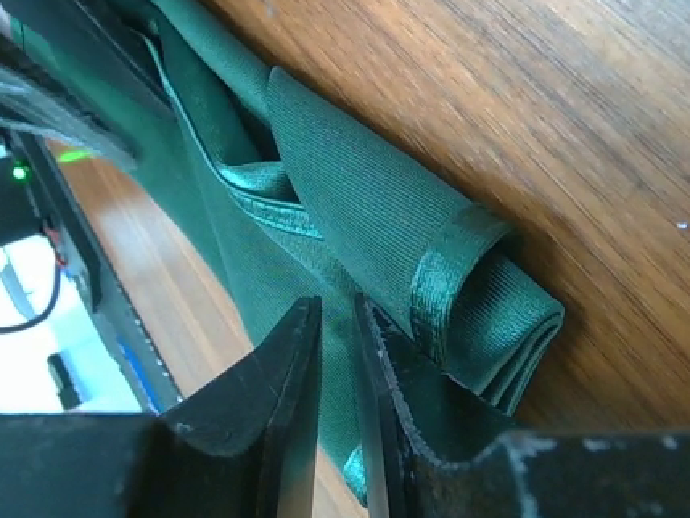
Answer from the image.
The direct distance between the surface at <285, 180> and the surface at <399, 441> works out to 82 mm.
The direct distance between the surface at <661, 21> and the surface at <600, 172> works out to 23 mm.
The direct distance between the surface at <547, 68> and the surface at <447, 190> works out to 29 mm.
